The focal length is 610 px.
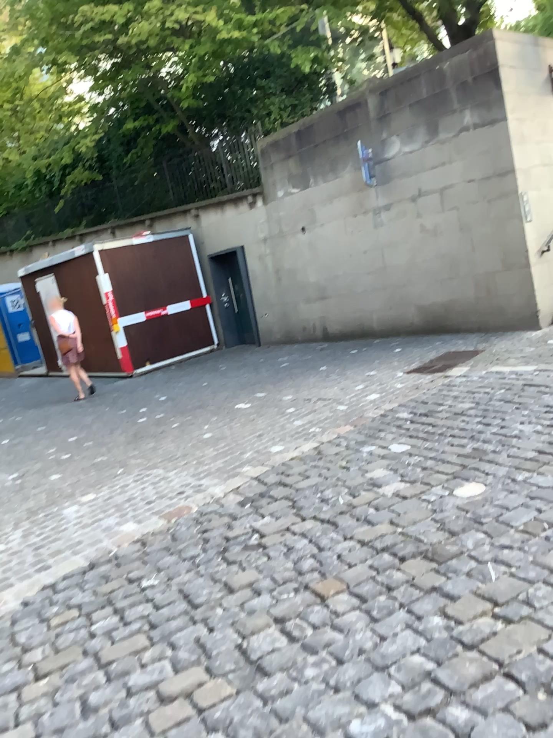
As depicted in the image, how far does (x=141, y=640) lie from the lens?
2514 mm

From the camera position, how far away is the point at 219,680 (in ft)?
7.05

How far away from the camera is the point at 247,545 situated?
10.7 feet

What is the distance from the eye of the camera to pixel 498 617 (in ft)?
7.03

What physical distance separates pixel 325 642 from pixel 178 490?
2.34 metres

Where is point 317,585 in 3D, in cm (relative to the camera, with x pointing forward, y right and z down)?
(266, 18, 97)

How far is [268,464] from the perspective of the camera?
458 cm

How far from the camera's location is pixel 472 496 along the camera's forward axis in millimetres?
3203

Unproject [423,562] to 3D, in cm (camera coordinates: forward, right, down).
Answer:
(263, 64, 86)

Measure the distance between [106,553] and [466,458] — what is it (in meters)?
2.22

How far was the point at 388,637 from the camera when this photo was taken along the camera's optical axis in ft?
7.15

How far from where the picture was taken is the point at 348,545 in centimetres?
297

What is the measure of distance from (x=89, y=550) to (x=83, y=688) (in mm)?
1419

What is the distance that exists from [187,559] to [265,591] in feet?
2.19

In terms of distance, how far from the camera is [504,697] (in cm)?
178

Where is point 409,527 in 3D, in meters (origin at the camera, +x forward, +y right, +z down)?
(3.01, 0.66, 0.82)
